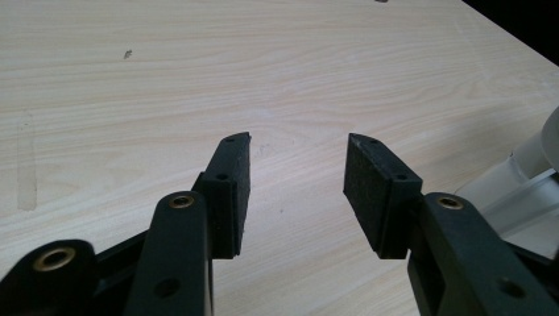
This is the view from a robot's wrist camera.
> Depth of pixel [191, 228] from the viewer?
2.5 inches
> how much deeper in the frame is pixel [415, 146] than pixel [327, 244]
3.4 inches
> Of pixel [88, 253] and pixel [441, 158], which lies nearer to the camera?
Pixel [88, 253]
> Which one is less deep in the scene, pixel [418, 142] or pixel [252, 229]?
Pixel [252, 229]
